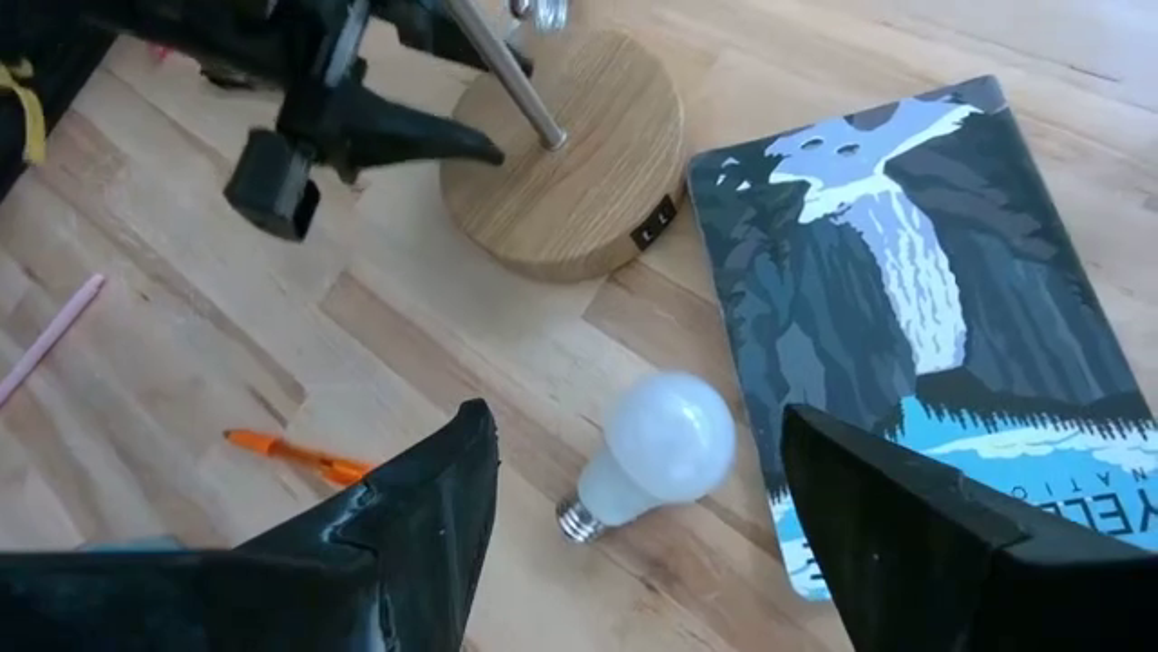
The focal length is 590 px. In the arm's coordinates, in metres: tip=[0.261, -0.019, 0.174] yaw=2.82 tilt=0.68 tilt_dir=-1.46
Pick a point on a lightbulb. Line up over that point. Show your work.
Lightbulb: at (661, 462)
Spot straight below the gripper: (726, 454)
Error right in the image ≈ -0.024 m
Error up in the image ≈ -0.003 m
Image right, in the arm's axes = (cos(yaw), sin(yaw)) = (cos(2.82), sin(2.82)) = (-0.949, 0.316)
Image up, in the arm's axes = (-sin(yaw), cos(yaw)) = (-0.316, -0.949)
Move = error right · image right + error up · image up = -0.024 · (-0.949, 0.316) + (-0.003) · (-0.316, -0.949) = (0.024, -0.005) m
New position = tip + move = (0.261, -0.019) + (0.024, -0.005) = (0.285, -0.024) m
Length of the move = √(0.024² + (-0.005)²) = 0.025 m
Already lined up (within 0.02 m)? 0.025 ≥ 0.02, so no
